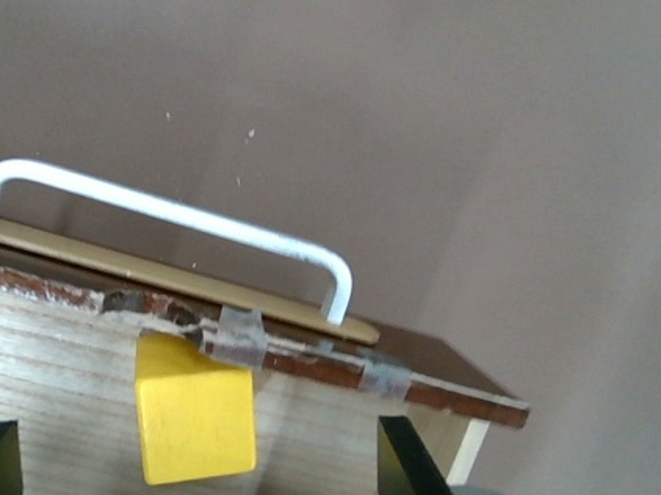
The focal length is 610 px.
**Which way in the image would the handle seen at (65, 179) need to slide to cover the yellow block seen at (193, 398), left or right?**
Right.

**If you stood in front of the camera, facing it, which way, left or right, would you turn your head to look straight at the yellow block seen at (193, 398)?**
Right.

**Someone sees this photo directly on a screen. Which half, right or left, should they look at to find the handle seen at (65, 179)?**
Left.

